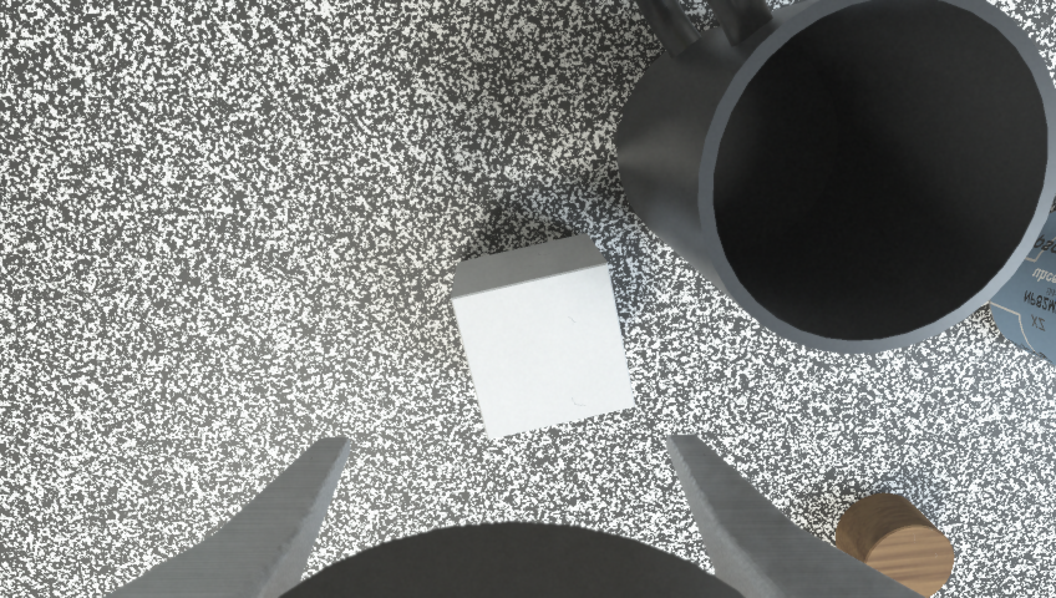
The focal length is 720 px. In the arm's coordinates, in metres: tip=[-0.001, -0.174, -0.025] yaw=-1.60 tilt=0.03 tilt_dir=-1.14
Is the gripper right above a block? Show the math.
Block: pixel (542, 335)
Going straight down, the gripper lands at: (505, 380)
Gap right in the image ≈ 0.010 m
Gap up in the image ≈ 0.013 m
Image right, in the arm's axes = (cos(yaw), sin(yaw)) = (cos(-1.60), sin(-1.60)) = (-0.029, -1.000)
Image up, in the arm's axes = (-sin(yaw), cos(yaw)) = (1.000, -0.029)
Move = gap right × image right + gap up × image up = 0.010 × (-0.029, -1.000) + 0.013 × (1.000, -0.029) = (0.013, -0.010) m
New position = tip + move = (-0.001, -0.174) + (0.013, -0.010) = (0.012, -0.184) m
Length of the move = √(0.013² + (-0.010)²) = 0.016 m
Lined up (within 0.02 m)? 0.016 < 0.02, so yes
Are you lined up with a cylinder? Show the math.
Cylinder: pixel (897, 542)
Going straight down, the gripper lands at: (505, 380)
Gap right in the image ≈ 0.138 m
Gap up in the image ≈ -0.073 m
Image right, in the arm's axes = (cos(yaw), sin(yaw)) = (cos(-1.60), sin(-1.60)) = (-0.029, -1.000)
Image up, in the arm's axes = (-sin(yaw), cos(yaw)) = (1.000, -0.029)
Move = gap right × image right + gap up × image up = 0.138 × (-0.029, -1.000) + (-0.073) × (1.000, -0.029) = (-0.077, -0.136) m
New position = tip + move = (-0.001, -0.174) + (-0.077, -0.136) = (-0.078, -0.310) m
Length of the move = √((-0.077)² + (-0.136)²) = 0.156 m
Lined up (within 0.02 m)? 0.156 ≥ 0.02, so no
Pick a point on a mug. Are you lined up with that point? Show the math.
Mug: pixel (844, 160)
Going straight down, the gripper lands at: (505, 380)
Gap right in the image ≈ 0.107 m
Gap up in the image ≈ 0.059 m
Image right, in the arm's axes = (cos(yaw), sin(yaw)) = (cos(-1.60), sin(-1.60)) = (-0.029, -1.000)
Image up, in the arm's axes = (-sin(yaw), cos(yaw)) = (1.000, -0.029)
Move = gap right × image right + gap up × image up = 0.107 × (-0.029, -1.000) + 0.059 × (1.000, -0.029) = (0.056, -0.109) m
New position = tip + move = (-0.001, -0.174) + (0.056, -0.109) = (0.055, -0.283) m
Length of the move = √(0.056² + (-0.109)²) = 0.123 m
Lined up (within 0.02 m)? 0.123 ≥ 0.02, so no
